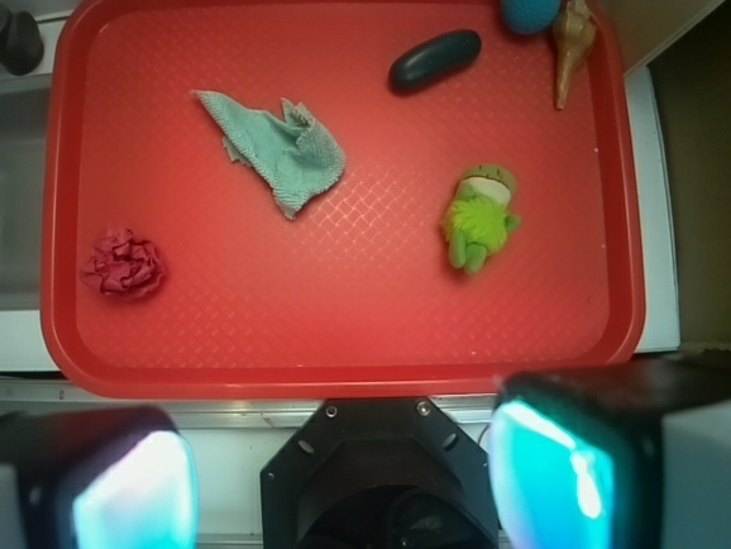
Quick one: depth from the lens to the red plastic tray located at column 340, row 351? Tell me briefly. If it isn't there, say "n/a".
About 276 mm.
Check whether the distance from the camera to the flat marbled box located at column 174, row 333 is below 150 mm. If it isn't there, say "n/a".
n/a
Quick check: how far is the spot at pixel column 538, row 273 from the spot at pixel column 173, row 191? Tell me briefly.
Around 256 mm, point to point.
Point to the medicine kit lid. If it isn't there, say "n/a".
n/a
